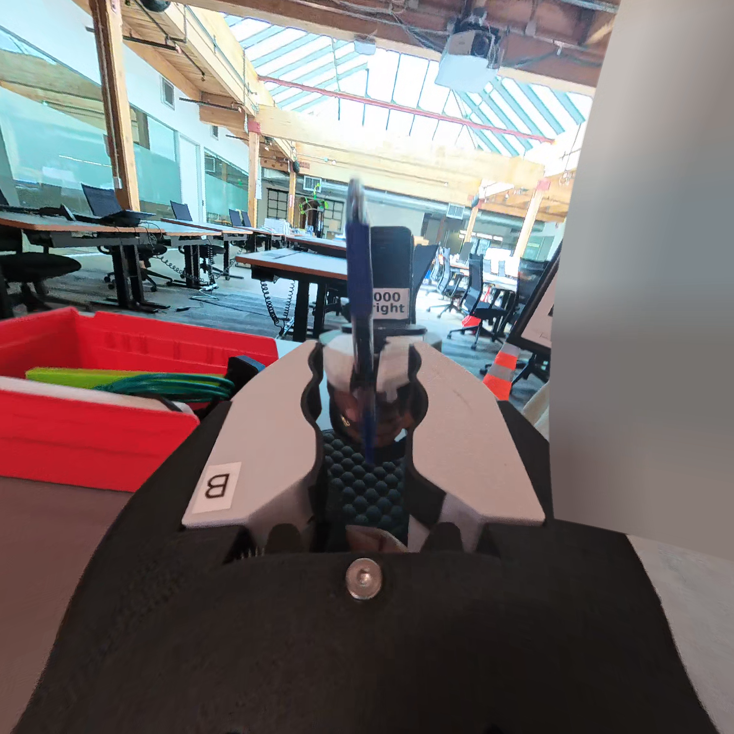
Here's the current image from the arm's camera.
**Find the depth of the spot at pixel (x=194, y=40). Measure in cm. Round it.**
Roughly 417 cm.

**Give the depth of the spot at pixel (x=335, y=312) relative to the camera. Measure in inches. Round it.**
Roughly 152 in.

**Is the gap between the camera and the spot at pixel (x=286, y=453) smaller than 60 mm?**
No.

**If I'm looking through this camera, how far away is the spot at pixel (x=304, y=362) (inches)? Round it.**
Roughly 4 in.

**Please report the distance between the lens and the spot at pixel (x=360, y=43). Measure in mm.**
Roughly 3249 mm.

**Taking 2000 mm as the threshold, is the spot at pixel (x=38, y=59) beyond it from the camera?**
Yes.

